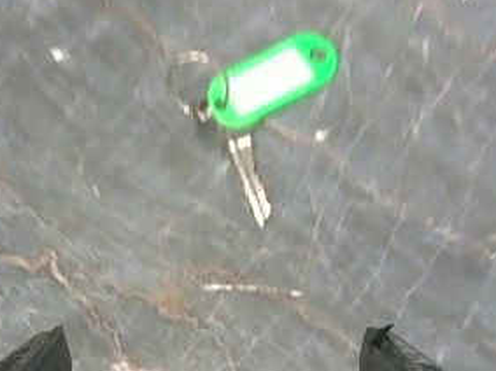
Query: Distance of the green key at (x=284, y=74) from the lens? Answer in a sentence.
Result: From the lens, the green key at (x=284, y=74) is about 10.6in away.
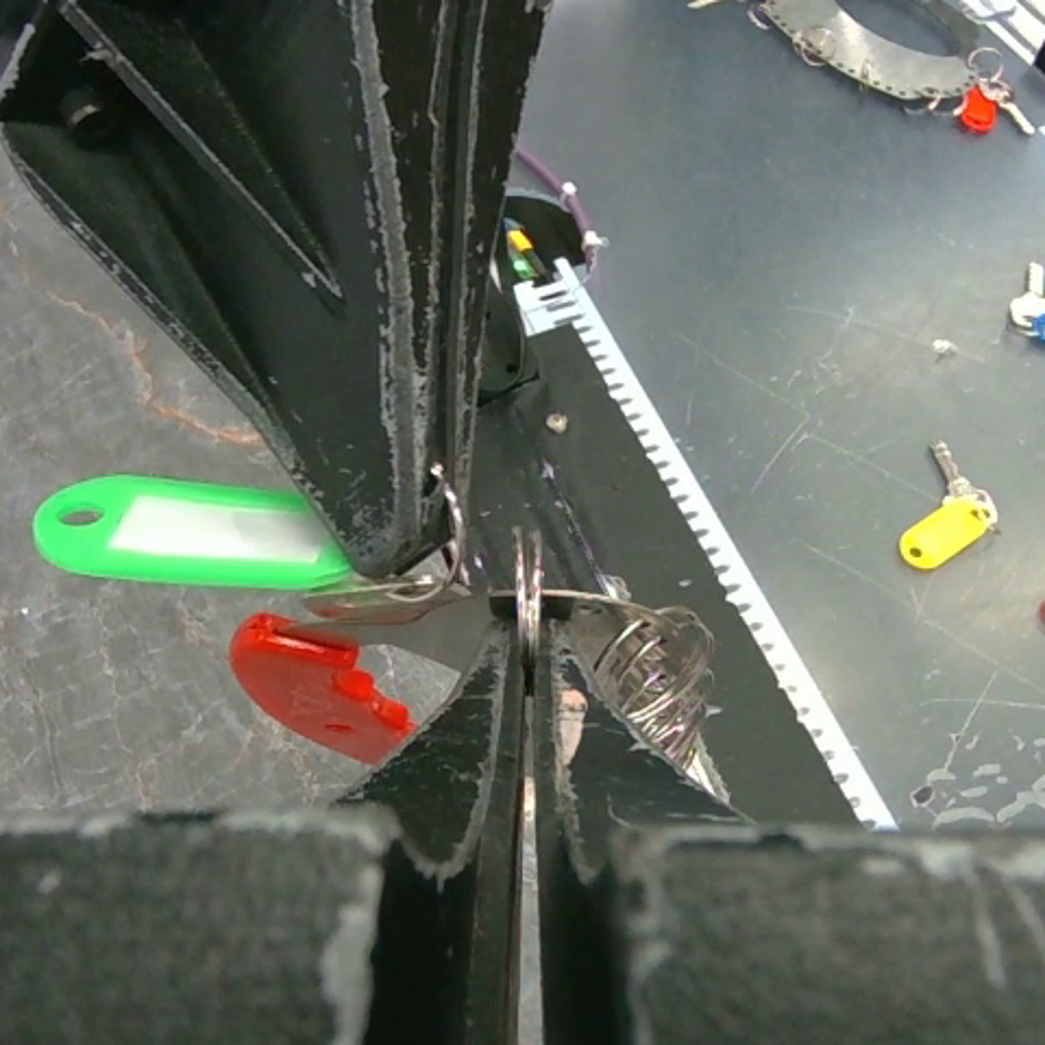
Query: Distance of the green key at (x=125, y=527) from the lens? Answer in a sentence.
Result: From the lens, the green key at (x=125, y=527) is about 5.2in away.
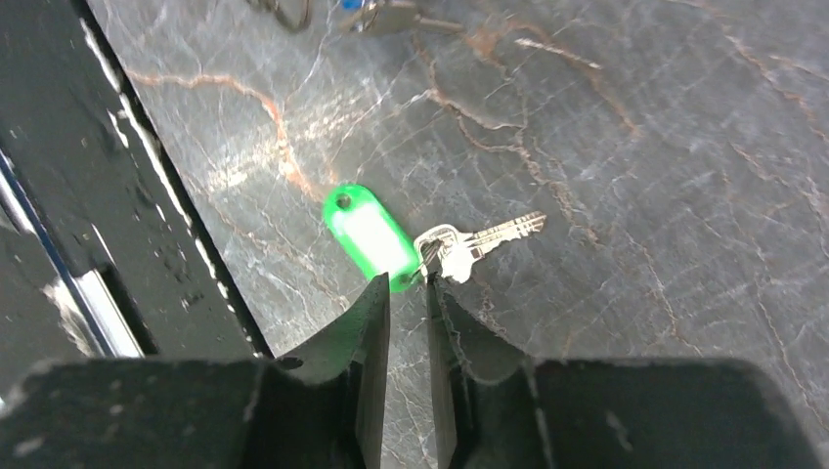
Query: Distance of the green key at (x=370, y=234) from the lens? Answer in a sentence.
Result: From the lens, the green key at (x=370, y=234) is about 6.4in away.
